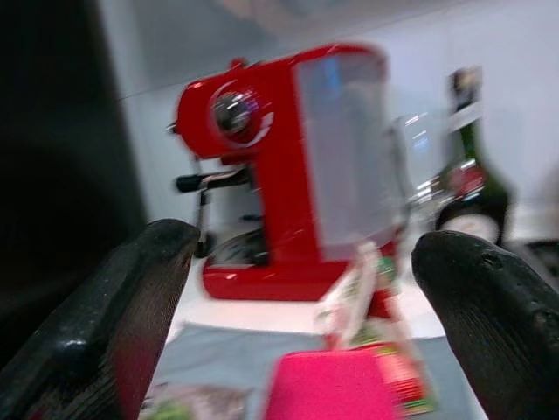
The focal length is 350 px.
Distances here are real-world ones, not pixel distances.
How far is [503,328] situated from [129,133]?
0.79m

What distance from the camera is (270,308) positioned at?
42.1cm

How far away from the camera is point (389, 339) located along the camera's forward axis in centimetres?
22.6

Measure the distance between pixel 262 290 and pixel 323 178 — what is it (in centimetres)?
16.0

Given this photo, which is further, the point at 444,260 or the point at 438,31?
the point at 438,31

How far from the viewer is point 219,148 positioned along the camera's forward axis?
1.374 ft

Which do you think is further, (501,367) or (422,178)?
(422,178)

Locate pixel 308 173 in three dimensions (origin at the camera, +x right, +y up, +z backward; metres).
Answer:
(0.034, 0.033, -0.386)

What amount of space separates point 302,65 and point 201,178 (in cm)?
25.5

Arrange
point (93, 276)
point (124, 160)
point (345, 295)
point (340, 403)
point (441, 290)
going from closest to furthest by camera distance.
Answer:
point (93, 276), point (441, 290), point (340, 403), point (345, 295), point (124, 160)

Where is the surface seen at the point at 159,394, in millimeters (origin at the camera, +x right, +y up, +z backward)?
(-83, -133, -244)

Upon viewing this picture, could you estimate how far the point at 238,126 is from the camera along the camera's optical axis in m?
0.39

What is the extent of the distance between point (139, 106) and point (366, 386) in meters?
0.73

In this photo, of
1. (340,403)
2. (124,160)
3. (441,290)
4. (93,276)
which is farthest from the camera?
(124,160)

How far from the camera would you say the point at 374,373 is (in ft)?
0.58

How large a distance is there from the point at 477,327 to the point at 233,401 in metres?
0.22

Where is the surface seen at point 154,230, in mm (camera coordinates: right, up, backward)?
(-31, -7, -87)

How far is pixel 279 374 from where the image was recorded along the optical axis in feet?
0.61

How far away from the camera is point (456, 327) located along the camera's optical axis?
8.2cm

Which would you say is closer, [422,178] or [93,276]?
[93,276]

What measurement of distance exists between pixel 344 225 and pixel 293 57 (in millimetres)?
186

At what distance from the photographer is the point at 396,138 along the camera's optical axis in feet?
1.45

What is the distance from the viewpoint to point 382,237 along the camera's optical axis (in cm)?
41.0
